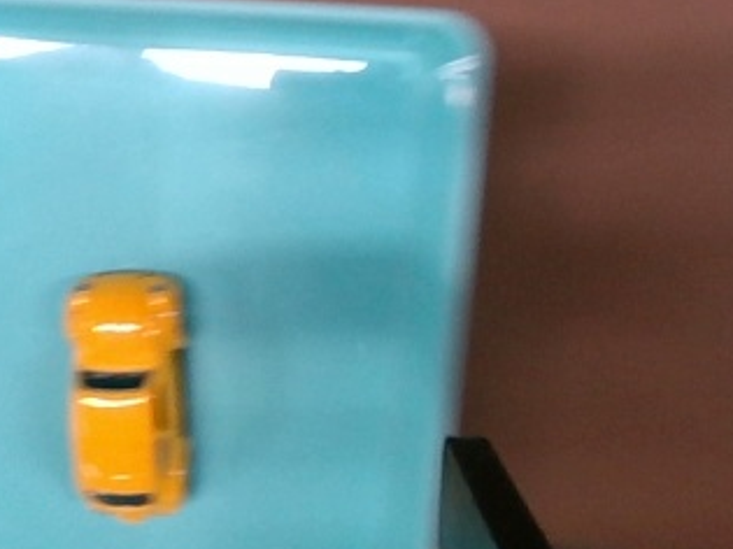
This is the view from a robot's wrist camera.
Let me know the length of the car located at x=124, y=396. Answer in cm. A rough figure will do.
10

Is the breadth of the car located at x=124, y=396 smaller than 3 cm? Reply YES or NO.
NO

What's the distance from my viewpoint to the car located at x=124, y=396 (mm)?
357

